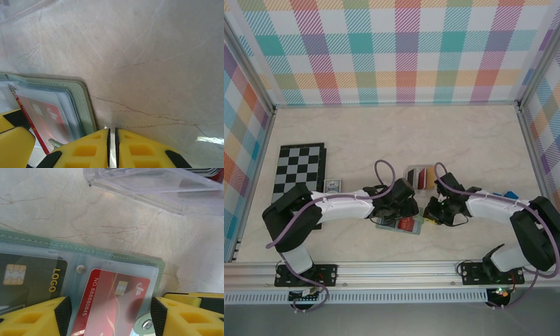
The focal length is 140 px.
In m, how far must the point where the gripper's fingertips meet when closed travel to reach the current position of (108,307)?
0.02

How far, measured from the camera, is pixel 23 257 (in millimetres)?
78

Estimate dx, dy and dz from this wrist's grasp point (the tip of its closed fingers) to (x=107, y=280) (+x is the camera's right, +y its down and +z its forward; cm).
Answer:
(-0.3, -1.4, 1.2)

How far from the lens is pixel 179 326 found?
57 millimetres

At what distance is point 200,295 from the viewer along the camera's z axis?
12.2cm

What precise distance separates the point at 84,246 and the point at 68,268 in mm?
18

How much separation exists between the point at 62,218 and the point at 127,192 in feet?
0.16

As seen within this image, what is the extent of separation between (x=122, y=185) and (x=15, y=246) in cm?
7.8

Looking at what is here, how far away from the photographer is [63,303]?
0.08 m

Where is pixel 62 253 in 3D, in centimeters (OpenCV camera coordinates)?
(-3.0, 0.1, 8.8)

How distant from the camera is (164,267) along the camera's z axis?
13.4 cm

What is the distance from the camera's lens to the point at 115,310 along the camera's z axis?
0.12m

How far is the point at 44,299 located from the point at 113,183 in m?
0.09

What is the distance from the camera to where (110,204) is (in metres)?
0.10

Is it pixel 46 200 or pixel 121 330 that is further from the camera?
pixel 121 330

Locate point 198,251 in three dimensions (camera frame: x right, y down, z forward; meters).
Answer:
(0.099, -0.001, 0.152)

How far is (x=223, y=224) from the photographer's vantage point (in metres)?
0.16

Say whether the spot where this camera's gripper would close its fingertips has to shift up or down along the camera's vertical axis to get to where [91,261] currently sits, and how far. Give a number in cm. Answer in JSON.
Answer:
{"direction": "up", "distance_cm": 2.9}

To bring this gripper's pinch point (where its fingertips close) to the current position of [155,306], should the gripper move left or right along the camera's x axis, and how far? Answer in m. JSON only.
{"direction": "right", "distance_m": 0.027}

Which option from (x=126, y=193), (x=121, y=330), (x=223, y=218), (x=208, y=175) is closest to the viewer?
(x=208, y=175)

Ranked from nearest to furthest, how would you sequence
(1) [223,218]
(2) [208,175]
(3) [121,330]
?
(2) [208,175], (3) [121,330], (1) [223,218]

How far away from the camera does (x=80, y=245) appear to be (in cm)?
9.2

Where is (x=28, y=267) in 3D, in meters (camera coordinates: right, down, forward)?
(-0.048, 0.009, 0.080)

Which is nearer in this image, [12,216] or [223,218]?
[12,216]

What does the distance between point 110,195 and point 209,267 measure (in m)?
0.16

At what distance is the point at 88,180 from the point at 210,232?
14.6cm

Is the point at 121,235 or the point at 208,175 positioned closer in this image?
the point at 208,175
